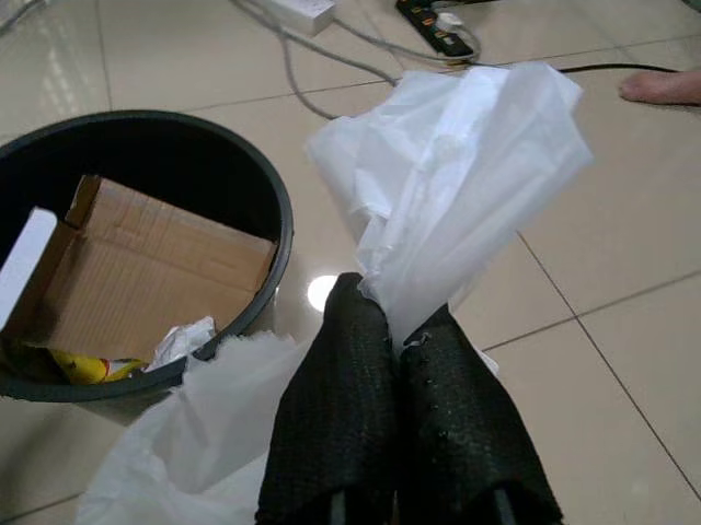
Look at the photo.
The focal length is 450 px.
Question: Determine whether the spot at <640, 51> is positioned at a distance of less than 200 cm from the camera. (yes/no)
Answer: yes

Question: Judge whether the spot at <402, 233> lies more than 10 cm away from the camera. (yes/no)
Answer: no

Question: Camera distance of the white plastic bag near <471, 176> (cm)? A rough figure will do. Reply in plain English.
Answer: As far as I can tell, the white plastic bag near <471, 176> is 8 cm from the camera.

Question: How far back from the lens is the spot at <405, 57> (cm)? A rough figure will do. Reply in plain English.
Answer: The distance from the camera to the spot at <405, 57> comes out to 93 cm.

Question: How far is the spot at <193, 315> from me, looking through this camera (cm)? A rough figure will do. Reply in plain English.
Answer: The z-distance from the camera to the spot at <193, 315> is 41 cm.

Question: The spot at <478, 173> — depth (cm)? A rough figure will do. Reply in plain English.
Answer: The distance from the camera to the spot at <478, 173> is 8 cm.

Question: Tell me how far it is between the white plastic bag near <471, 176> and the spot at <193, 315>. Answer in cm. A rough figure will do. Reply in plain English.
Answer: The distance from the white plastic bag near <471, 176> to the spot at <193, 315> is 38 cm.

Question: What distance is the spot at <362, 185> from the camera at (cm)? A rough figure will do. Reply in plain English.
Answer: The spot at <362, 185> sits 10 cm from the camera.

